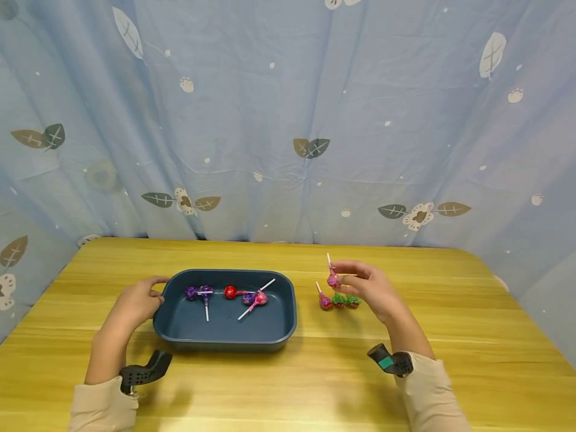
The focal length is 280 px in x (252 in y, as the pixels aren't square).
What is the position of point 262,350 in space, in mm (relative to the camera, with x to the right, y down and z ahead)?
(-45, 264, 497)

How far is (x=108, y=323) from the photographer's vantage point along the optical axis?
370mm

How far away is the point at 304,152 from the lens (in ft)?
1.870

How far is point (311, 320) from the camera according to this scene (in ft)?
1.844

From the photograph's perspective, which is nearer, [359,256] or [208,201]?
[208,201]

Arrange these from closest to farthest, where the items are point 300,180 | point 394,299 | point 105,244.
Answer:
point 394,299, point 300,180, point 105,244

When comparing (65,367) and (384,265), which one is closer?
(65,367)

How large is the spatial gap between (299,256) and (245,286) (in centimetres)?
17.5

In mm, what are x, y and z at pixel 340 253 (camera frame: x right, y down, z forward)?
(131, 107, 732)

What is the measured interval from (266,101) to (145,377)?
49.4cm

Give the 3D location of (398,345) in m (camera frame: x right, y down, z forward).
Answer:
(0.154, 0.202, 0.413)

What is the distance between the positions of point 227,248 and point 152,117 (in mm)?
367

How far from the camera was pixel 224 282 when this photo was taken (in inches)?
22.92

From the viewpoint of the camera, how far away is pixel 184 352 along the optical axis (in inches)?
18.91

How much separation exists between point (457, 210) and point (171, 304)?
27.06 inches

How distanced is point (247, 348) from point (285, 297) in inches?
5.34

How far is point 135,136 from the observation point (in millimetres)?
521

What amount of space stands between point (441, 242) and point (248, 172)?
53.8cm

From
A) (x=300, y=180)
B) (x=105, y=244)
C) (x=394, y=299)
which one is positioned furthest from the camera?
(x=105, y=244)

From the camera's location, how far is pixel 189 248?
69.5cm

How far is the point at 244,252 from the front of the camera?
70.7 centimetres

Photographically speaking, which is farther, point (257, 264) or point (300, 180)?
point (257, 264)

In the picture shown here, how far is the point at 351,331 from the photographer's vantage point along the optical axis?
0.556 m
